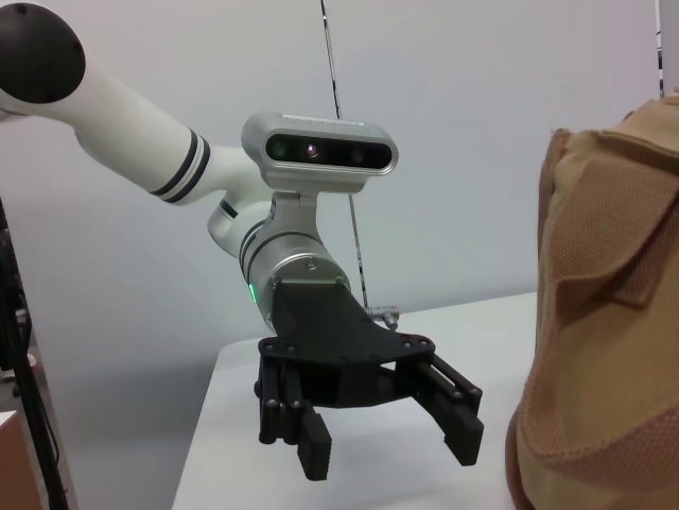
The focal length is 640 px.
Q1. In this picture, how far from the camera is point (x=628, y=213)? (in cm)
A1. Roughly 32 cm.

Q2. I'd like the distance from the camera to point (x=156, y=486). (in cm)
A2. Roughly 88 cm.

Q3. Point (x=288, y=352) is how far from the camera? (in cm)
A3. Roughly 34 cm.

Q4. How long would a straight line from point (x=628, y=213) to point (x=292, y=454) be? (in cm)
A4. Roughly 36 cm.

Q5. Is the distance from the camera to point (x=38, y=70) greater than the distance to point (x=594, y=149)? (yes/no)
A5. Yes.

